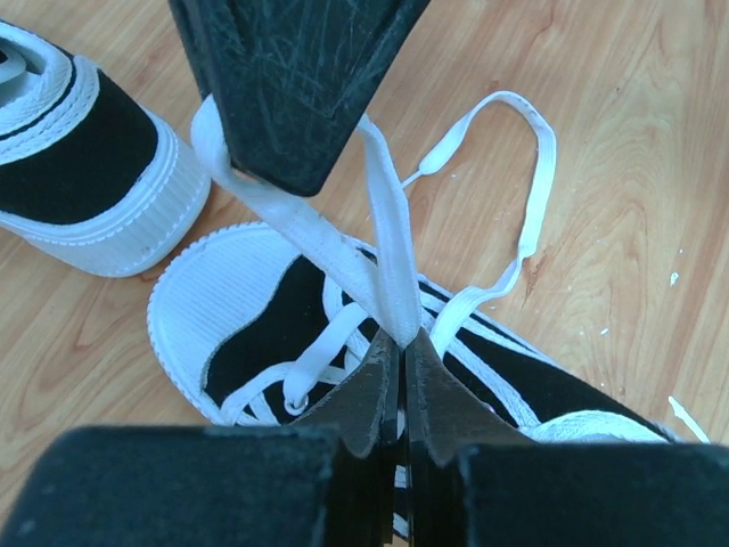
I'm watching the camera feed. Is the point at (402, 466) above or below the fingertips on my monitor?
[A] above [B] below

[B]

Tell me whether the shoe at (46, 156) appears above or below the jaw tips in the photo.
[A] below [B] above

[B]

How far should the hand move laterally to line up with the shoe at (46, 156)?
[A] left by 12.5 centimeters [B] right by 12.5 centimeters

[A]

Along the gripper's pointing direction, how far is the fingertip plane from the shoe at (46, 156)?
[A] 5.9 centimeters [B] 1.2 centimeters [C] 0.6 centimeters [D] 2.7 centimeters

[A]

